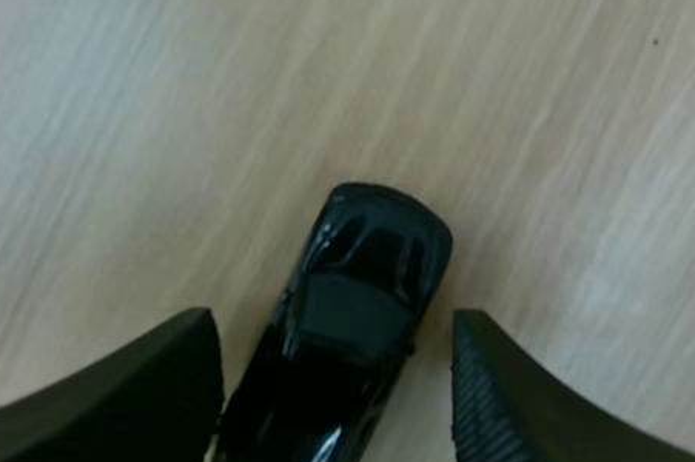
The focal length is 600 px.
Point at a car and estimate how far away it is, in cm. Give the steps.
Pixel: (301, 416)
Endpoints: (269, 325), (394, 385)
Span in the image = √((394 − 269)² + (385 − 325)²) = 139 px
Physical span ≈ 2.7 cm
Distance = focal length × physical span / span in the image = 600 × 2.7 / 139 = 11.7 cm
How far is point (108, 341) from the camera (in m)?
0.128
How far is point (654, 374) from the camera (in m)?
0.134
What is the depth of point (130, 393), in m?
0.089
